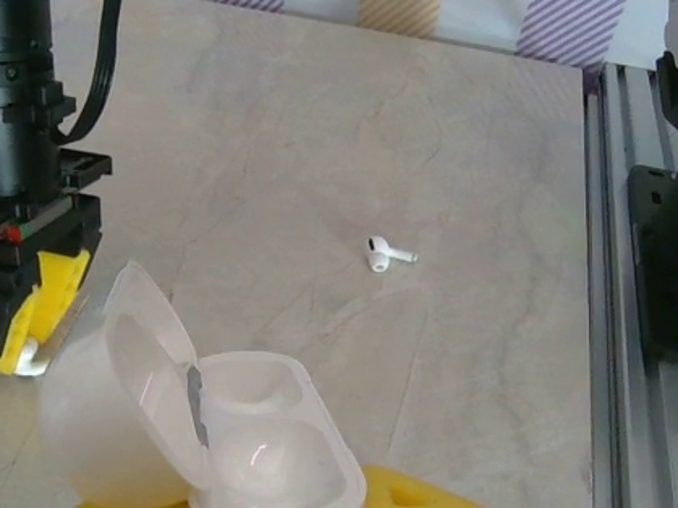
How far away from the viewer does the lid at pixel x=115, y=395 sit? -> 0.060 m.
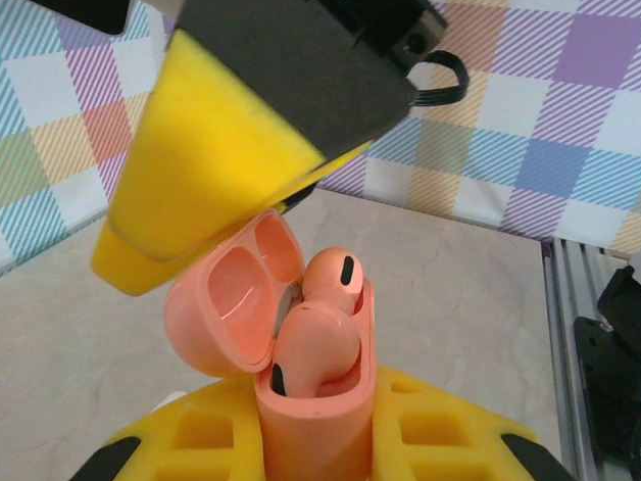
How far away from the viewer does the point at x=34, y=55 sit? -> 0.533 m.
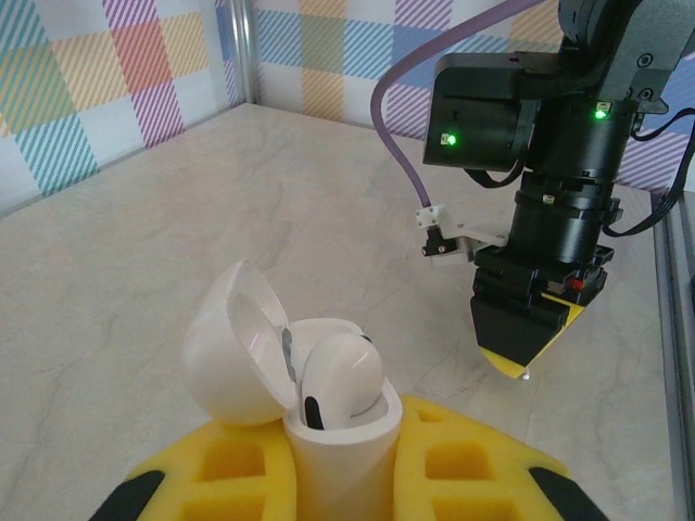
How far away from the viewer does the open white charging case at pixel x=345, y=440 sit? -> 0.064 m.
